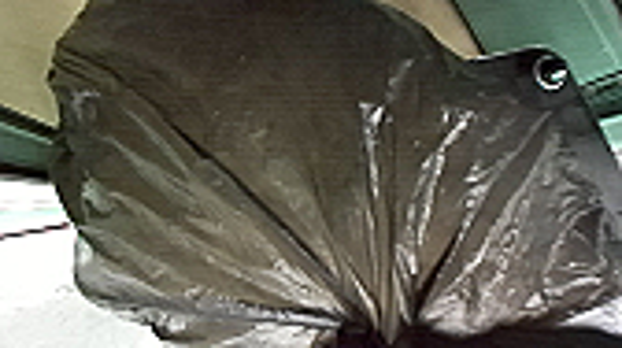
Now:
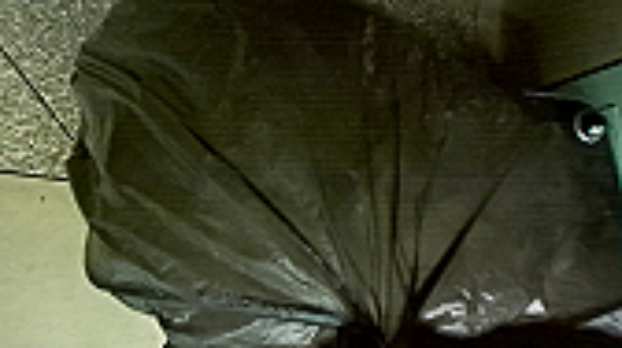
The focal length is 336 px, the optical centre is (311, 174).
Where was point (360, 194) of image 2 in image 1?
moved
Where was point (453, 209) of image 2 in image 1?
moved
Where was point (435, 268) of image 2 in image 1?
moved
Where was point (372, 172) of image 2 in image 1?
moved
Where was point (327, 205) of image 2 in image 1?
moved
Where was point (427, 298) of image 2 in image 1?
moved
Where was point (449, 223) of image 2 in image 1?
moved
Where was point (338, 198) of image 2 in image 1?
moved
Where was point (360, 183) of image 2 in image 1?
moved
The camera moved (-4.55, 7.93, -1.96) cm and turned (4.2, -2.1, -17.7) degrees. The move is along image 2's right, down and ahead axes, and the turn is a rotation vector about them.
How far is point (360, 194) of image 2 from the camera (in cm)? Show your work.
Match in image 1: it moved, so can't triangulate
Estimated depth ≈ 13.4 cm
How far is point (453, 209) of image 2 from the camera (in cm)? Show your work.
Match in image 1: it moved, so can't triangulate
Estimated depth ≈ 13.9 cm
